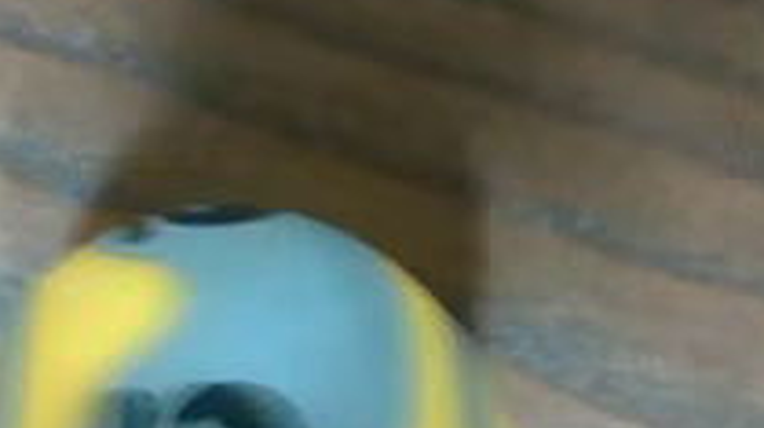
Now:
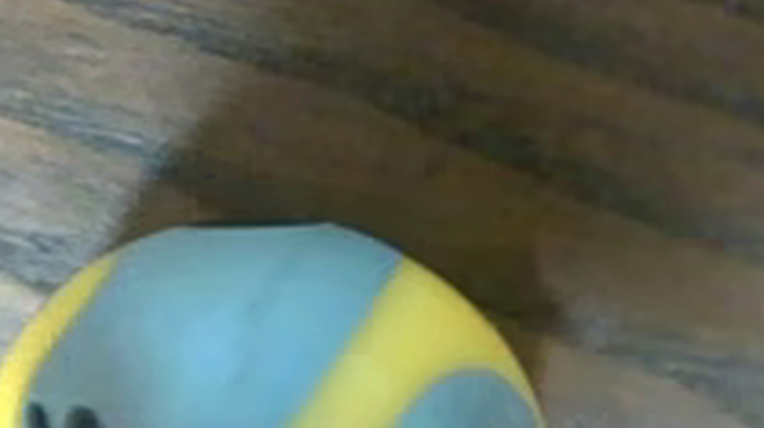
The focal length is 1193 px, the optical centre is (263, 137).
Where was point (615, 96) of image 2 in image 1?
[363, 71]
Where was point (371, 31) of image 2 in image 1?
[154, 23]
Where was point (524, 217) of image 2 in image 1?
[291, 178]
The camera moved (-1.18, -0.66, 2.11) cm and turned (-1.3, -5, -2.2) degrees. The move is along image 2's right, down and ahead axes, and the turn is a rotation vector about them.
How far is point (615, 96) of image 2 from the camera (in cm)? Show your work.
Match in image 1: (363, 71)
Lens distortion: small
With the camera's turn undone = (363, 71) rotated by (1.3, 5, 2.2) degrees = (472, 49)
Disparity in x = 472 − 615 = -143 px
Pixels from centre = 472 − 263 = 209 px
Depth = (focal length × move right − pixels from centre × move ahead) ÷ disparity = (1193 × (-1.18) − 209 × 2.11) ÷ (-143) = (-1407.74 − 440.99) ÷ (-143) = -1848.73 ÷ (-143) = 12.9 cm
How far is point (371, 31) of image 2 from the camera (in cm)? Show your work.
Match in image 1: (154, 23)
Lens distortion: small
With the camera's turn undone = (154, 23) rotated by (1.3, 5, 2.2) degrees = (263, -6)
Disparity in x = 263 − 371 = -108 px
Pixels from centre = 263 − 263 = 0 px
Depth = (focal length × move right − pixels from centre × move ahead) ÷ disparity = (1193 × (-1.18) − 0 × 2.11) ÷ (-108) = (-1407.74 − 0) ÷ (-108) = -1407.74 ÷ (-108) = 13.0 cm
